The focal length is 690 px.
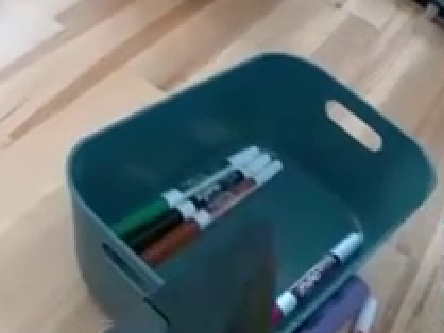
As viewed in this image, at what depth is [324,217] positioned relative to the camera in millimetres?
474

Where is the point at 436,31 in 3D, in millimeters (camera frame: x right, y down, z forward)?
(229, -145, 707)

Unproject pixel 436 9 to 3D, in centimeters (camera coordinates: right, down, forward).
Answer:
(23.4, -17.2, 72.2)

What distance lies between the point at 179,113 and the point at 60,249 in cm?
10.5

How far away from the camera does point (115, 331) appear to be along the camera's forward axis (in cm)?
7.0

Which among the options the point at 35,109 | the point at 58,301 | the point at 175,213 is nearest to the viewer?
the point at 58,301

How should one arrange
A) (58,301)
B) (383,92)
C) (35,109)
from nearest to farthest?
1. (58,301)
2. (35,109)
3. (383,92)

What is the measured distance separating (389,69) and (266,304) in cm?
57.4

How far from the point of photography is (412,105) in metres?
0.603

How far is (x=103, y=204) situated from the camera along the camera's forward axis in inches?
16.21

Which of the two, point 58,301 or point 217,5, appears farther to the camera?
point 217,5

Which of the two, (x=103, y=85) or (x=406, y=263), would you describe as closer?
(x=406, y=263)

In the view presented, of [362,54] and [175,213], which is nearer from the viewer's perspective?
[175,213]

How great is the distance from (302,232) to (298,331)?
0.081m

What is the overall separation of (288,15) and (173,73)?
0.518ft

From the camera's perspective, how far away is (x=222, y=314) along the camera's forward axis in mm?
73

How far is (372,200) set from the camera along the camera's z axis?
0.464 meters

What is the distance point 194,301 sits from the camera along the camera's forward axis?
0.076 meters

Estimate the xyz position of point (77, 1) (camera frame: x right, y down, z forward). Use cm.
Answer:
(-11.7, -13.7, 57.9)

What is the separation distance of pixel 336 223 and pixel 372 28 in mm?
279

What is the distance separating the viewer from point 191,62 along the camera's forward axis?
1.847 feet

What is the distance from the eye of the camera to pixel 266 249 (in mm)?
92

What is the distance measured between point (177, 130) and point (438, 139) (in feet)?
0.850
